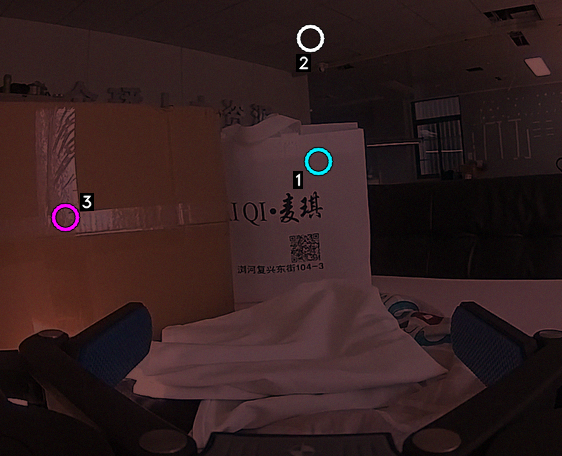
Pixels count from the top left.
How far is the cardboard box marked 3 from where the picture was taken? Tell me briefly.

It's about 442 mm away.

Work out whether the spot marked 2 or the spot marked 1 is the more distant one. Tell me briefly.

The spot marked 2 is further away.

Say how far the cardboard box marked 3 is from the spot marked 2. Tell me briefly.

Estimated: 4895 mm.

